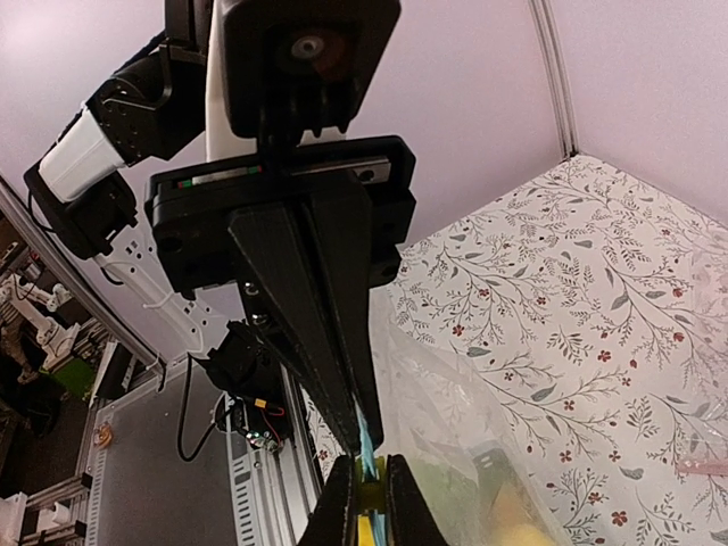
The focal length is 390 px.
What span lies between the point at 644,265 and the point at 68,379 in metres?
3.35

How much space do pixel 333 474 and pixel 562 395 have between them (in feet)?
1.34

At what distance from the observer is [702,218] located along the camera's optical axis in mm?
459

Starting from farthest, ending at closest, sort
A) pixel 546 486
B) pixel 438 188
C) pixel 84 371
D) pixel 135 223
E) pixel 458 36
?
pixel 84 371 > pixel 438 188 > pixel 458 36 > pixel 135 223 > pixel 546 486

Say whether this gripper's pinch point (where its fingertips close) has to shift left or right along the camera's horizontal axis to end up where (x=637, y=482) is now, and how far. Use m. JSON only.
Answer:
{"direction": "right", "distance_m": 0.272}

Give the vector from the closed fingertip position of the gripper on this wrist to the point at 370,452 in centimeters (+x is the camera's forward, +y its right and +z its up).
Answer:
(0.2, 0.0, 0.4)

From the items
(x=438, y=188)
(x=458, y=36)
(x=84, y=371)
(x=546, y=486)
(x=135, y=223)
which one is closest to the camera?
(x=546, y=486)

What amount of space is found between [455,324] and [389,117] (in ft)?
1.20

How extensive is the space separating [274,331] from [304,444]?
1.352ft

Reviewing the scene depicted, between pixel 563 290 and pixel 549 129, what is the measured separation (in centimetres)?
43.6

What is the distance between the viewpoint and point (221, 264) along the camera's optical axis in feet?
0.47

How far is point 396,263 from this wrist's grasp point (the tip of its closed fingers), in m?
0.10

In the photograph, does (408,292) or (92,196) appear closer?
(92,196)

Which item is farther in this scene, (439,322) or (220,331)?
(439,322)

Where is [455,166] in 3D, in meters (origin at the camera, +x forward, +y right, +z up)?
(0.724, 0.175, 0.202)

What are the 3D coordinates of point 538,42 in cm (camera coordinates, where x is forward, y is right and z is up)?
(63.4, 34.8, 45.9)

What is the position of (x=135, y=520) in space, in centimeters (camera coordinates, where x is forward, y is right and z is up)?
(47.3, -38.3, -41.5)

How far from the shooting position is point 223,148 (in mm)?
123

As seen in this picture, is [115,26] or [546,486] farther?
[115,26]

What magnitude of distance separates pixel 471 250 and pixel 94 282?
69.7cm

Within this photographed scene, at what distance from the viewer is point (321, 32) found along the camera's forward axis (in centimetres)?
6.9

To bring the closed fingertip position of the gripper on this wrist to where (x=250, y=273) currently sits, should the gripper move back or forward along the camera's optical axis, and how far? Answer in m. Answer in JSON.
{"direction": "forward", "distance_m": 0.019}

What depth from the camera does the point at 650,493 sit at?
10.56 inches

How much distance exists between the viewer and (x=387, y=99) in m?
0.61

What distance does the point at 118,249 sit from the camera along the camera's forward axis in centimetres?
37.6

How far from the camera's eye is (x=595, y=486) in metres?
0.30

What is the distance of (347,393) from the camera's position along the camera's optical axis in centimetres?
10.4
